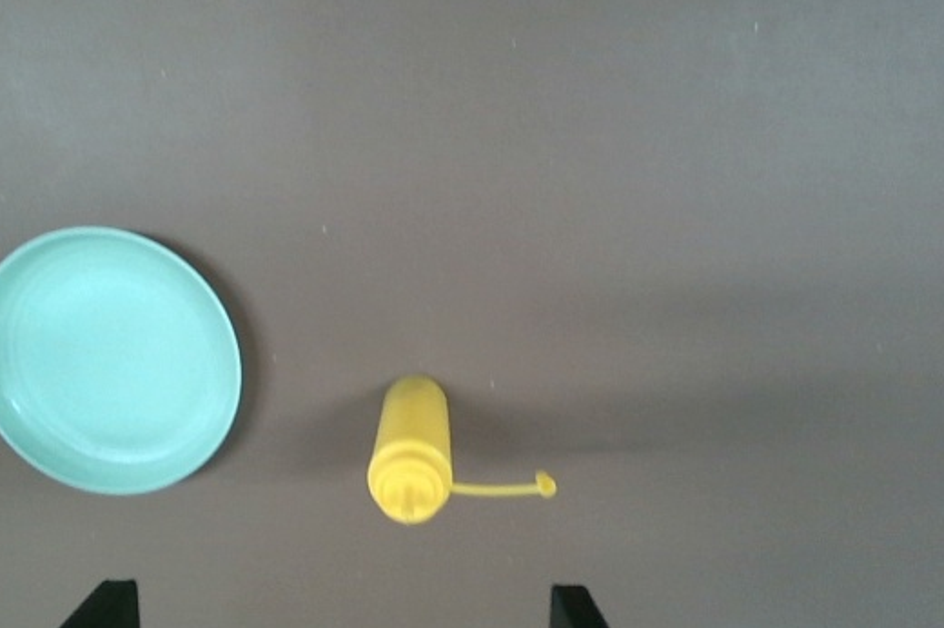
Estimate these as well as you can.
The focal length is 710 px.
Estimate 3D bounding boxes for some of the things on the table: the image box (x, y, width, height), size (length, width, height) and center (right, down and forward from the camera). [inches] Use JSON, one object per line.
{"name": "yellow squeeze bottle", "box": [369, 376, 187, 149], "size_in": [3.9, 1.7, 6.0], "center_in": [-0.4, 3.0, 17.7]}

